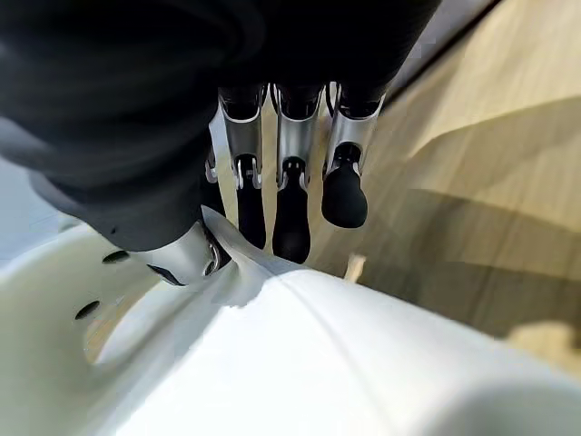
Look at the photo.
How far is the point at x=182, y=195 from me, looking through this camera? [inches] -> About 2.8 in.
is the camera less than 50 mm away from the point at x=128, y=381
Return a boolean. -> False
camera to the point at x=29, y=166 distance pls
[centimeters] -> About 7.0 cm.
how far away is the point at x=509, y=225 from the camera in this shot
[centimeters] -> About 9.9 cm.
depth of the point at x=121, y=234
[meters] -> About 0.098 m.
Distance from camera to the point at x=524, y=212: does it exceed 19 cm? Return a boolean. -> False
